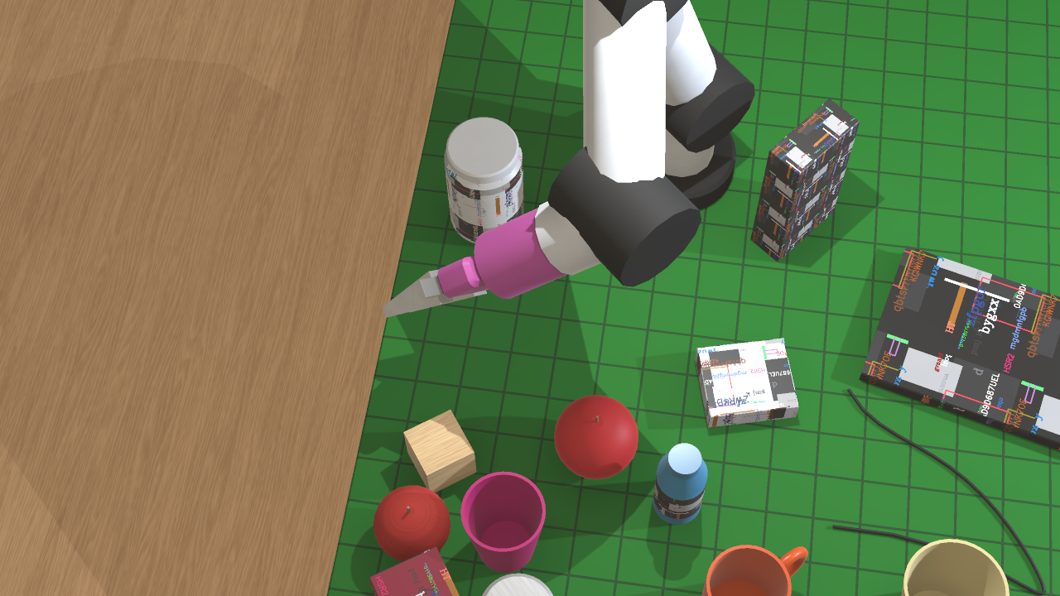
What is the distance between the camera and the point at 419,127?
2742 mm

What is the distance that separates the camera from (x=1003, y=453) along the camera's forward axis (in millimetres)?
1533

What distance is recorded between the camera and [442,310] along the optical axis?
161.5 cm

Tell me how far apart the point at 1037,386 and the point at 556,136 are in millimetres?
557

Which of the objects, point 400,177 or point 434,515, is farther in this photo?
point 400,177

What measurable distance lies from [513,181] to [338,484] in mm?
997

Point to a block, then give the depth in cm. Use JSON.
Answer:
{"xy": [440, 451], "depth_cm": 148.8}

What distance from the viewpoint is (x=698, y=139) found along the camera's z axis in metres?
1.548

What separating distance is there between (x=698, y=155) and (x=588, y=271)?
0.163 m

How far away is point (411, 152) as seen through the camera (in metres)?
2.718

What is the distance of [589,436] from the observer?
1470mm

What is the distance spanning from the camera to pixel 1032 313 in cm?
158.8

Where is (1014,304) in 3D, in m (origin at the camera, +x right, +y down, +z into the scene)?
(0.484, 0.006, 1.593)

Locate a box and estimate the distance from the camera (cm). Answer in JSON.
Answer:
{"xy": [803, 179], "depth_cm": 150.8}

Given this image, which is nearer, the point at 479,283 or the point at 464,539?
the point at 479,283

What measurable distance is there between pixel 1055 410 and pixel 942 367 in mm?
113

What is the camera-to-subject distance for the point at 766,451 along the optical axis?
1537 millimetres

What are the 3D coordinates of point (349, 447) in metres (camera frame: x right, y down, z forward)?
(-0.280, 0.231, 2.461)

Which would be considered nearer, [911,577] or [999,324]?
[911,577]
